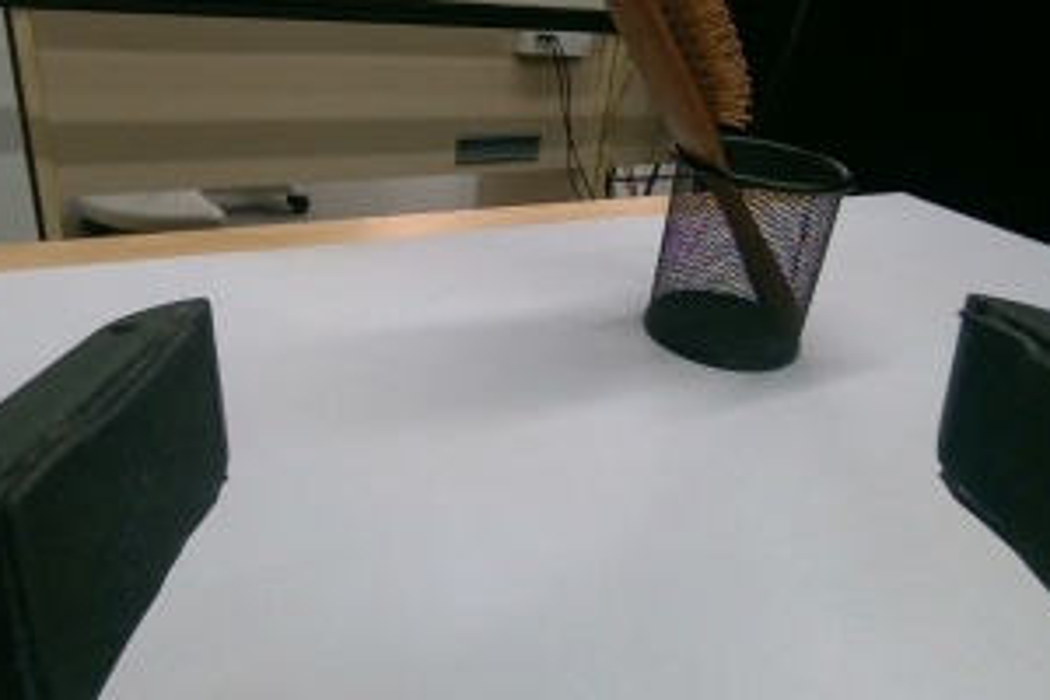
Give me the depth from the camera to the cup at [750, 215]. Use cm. I'd say 34.4 cm.
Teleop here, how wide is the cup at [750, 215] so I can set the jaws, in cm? Somewhere near 7.4 cm.
